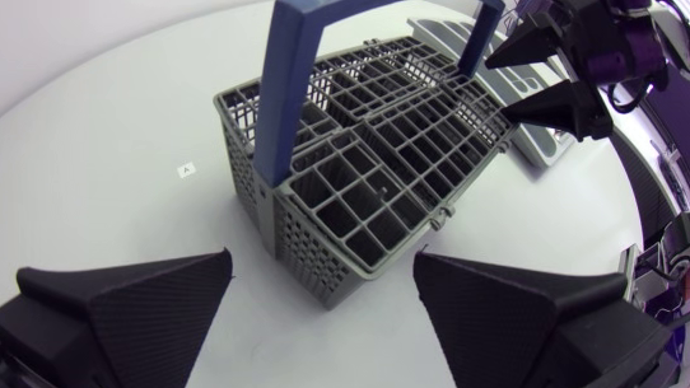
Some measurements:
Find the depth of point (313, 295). Approximately 226 millimeters.
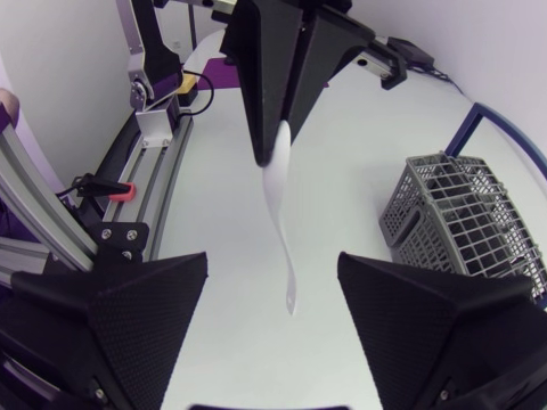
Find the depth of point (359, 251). Approximately 327 millimeters.
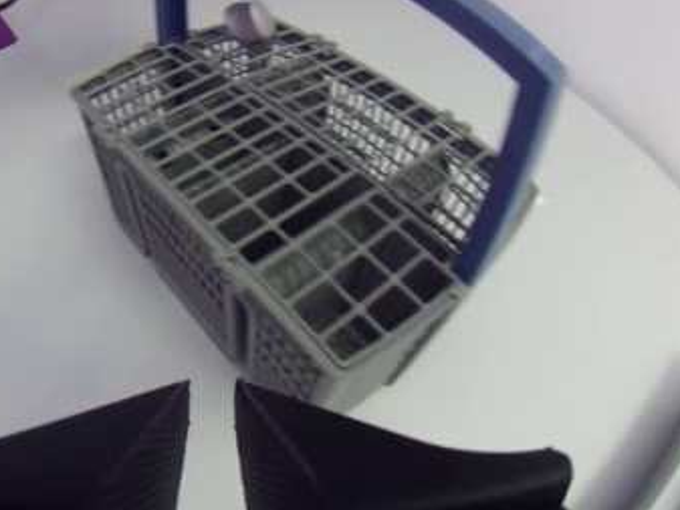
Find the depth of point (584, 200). Approximately 413 millimeters.
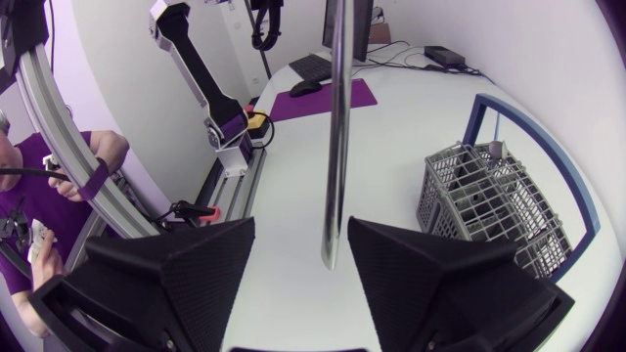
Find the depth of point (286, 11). Approximately 2111 millimeters.
